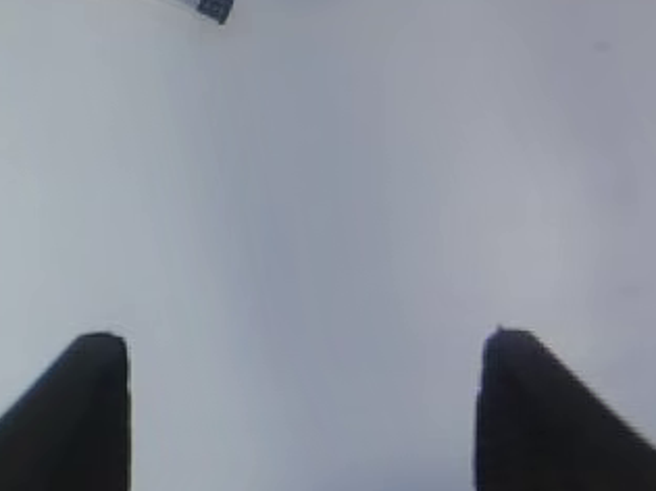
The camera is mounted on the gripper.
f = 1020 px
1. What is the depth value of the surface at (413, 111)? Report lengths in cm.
Around 30 centimetres.
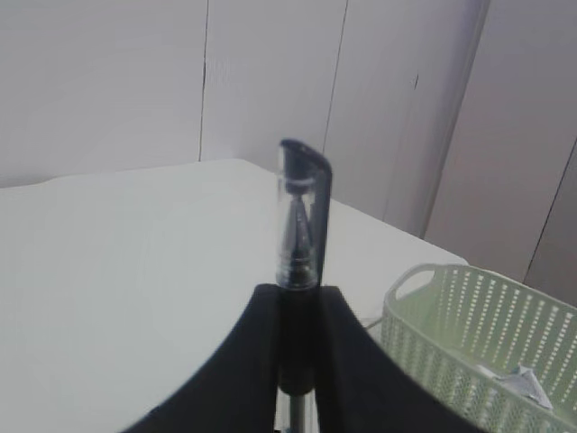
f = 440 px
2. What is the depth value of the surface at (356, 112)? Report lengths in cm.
Around 117 centimetres.
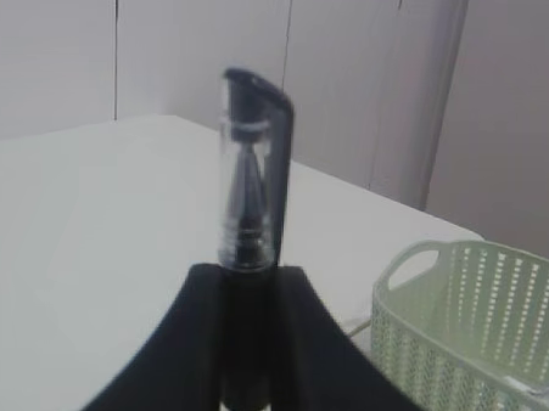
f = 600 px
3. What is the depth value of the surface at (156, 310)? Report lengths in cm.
Around 48 centimetres.
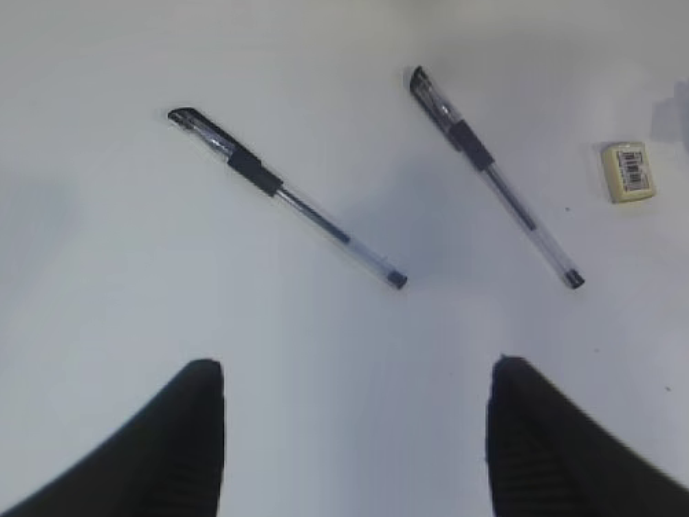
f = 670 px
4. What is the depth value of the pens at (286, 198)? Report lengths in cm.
Around 35 centimetres.
